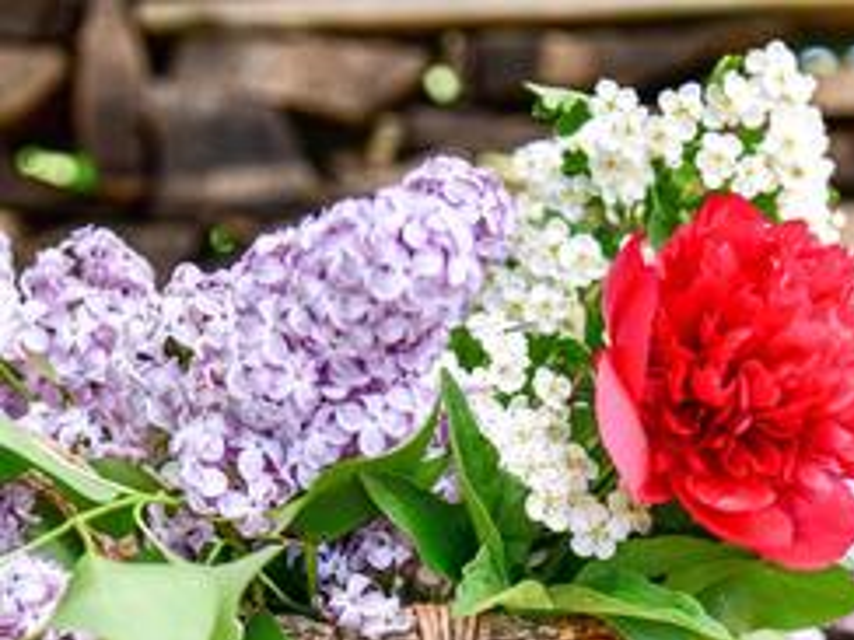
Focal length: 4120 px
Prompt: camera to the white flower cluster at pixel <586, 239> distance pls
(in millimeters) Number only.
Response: 1405

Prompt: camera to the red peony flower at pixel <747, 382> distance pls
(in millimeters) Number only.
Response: 1338

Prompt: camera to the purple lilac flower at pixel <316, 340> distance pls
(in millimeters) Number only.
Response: 1341

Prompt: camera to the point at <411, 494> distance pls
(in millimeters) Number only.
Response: 1361

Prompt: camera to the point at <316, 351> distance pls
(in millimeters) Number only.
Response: 1345

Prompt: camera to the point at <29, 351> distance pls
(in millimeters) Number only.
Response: 1374

